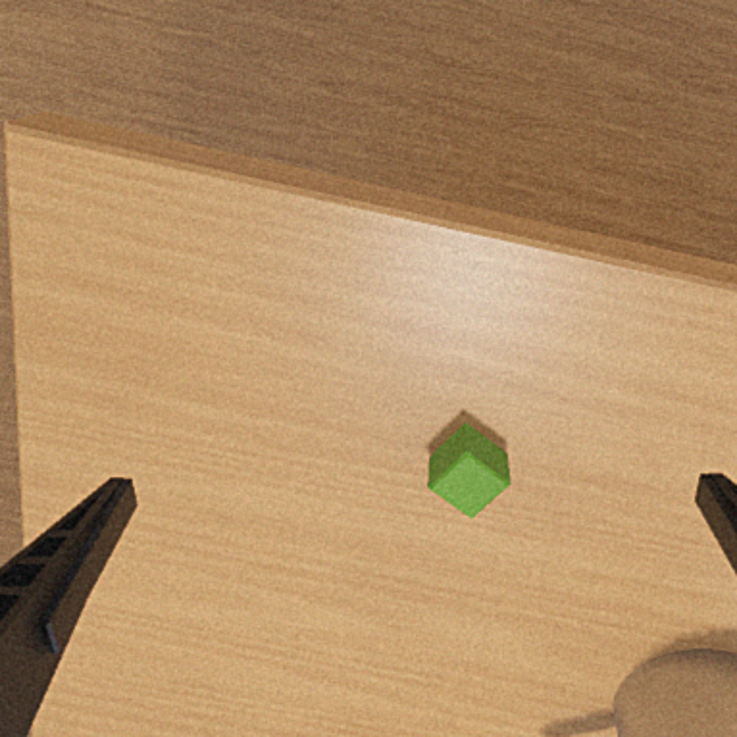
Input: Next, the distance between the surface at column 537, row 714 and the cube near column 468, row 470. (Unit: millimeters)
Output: 159 millimeters
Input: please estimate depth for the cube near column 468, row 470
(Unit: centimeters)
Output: 24.8 centimeters
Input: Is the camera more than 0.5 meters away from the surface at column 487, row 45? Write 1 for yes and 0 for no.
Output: 1
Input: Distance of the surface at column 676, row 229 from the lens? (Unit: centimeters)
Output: 114.2 centimeters
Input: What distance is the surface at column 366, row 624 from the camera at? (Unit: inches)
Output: 12.5 inches
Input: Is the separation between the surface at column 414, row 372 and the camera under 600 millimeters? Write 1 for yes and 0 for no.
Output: 1
